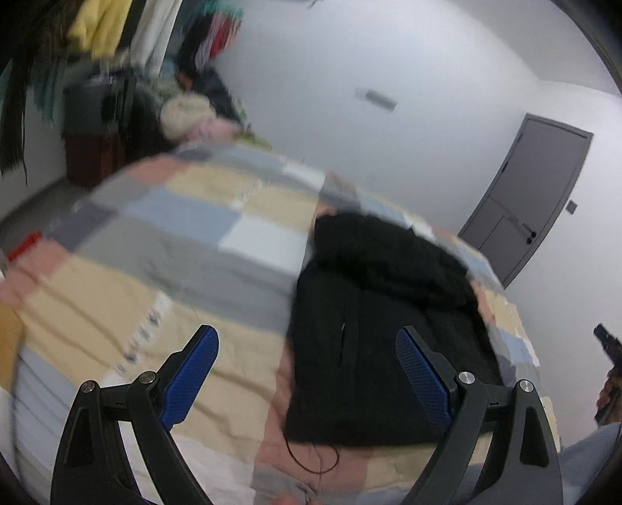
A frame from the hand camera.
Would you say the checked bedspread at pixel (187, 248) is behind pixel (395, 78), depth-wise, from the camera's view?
No

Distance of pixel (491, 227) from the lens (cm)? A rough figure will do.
170 centimetres

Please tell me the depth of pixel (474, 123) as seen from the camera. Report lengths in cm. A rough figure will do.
148 centimetres

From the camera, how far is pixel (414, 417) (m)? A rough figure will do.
0.28 metres

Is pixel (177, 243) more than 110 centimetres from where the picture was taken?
No

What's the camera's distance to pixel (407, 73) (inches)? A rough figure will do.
54 inches

